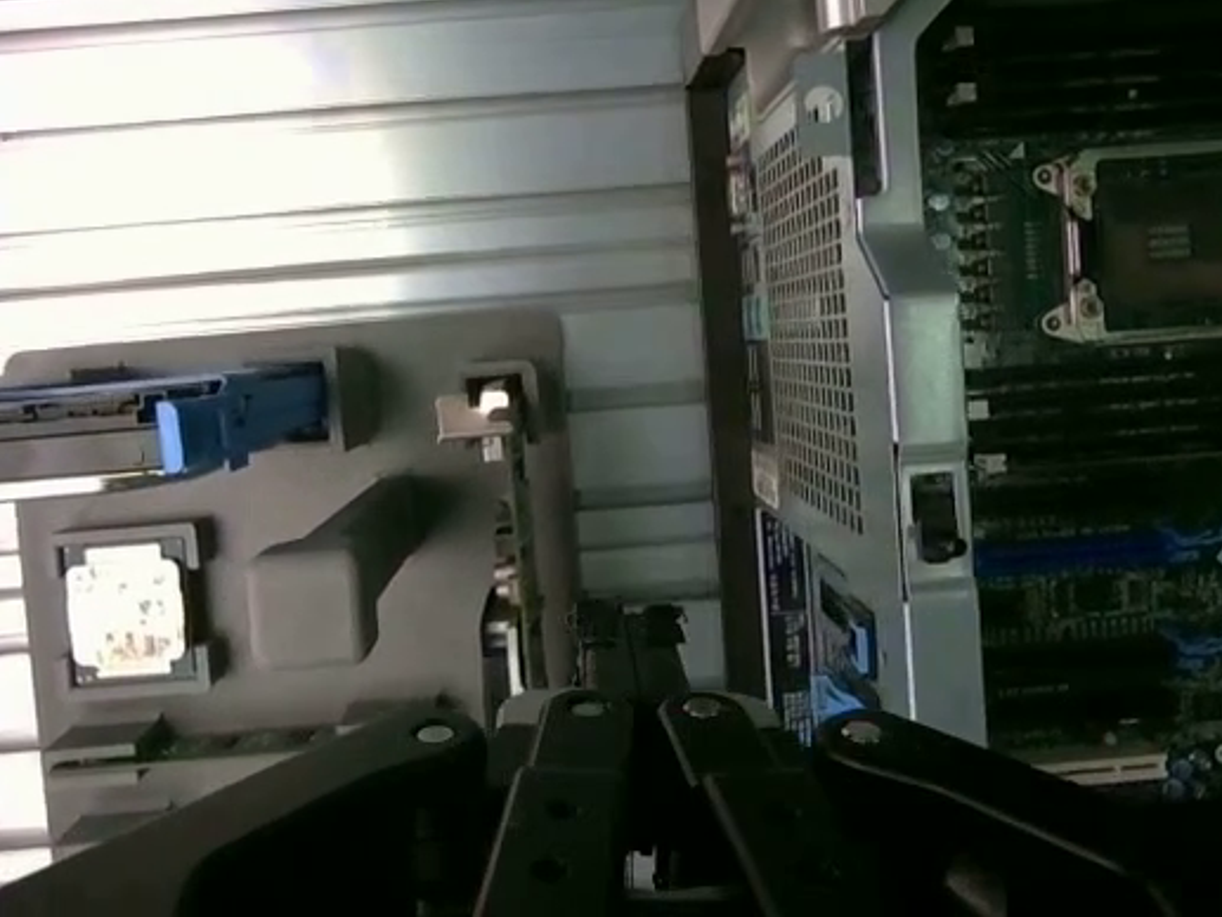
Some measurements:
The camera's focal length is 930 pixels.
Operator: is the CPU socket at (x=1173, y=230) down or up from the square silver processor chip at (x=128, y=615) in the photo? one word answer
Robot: Up.
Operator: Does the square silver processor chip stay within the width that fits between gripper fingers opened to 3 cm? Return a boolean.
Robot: False
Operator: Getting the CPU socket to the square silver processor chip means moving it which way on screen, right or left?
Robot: Left.
